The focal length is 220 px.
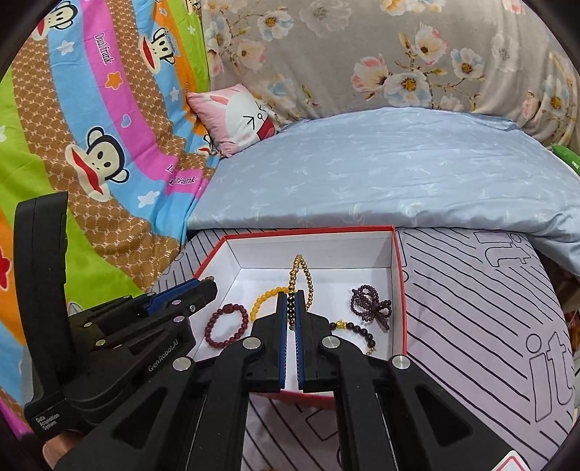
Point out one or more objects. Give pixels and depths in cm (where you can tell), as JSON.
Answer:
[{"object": "dark red bracelet", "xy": [226, 322]}, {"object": "gold bead necklace", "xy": [303, 275]}, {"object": "monkey-print blanket", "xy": [90, 127]}, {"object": "striped spread", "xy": [489, 308]}, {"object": "yellow bracelet", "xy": [262, 299]}, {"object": "purple bead knot", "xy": [371, 301], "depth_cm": 23.0}]

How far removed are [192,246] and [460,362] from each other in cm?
48.4

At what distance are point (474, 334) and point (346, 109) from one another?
3.415 ft

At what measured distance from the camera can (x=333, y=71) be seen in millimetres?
763

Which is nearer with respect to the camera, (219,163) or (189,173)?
(189,173)

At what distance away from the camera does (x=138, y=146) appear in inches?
19.55

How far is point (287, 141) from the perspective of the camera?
31.12 inches

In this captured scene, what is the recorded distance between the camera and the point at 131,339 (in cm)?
8.5

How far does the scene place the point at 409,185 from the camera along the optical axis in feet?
1.135

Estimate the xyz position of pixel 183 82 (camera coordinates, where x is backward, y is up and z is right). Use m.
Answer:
(-0.648, 0.644, -0.431)

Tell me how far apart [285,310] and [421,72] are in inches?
42.32

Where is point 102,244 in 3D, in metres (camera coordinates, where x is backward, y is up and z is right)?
(-0.345, 0.000, -0.393)

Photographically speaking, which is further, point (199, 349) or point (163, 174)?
point (163, 174)

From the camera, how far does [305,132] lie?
2.794 feet

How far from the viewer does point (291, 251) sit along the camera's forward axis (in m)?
0.294

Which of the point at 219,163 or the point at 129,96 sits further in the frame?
the point at 219,163

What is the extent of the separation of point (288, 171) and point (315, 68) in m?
0.661

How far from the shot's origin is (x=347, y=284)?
26.6cm
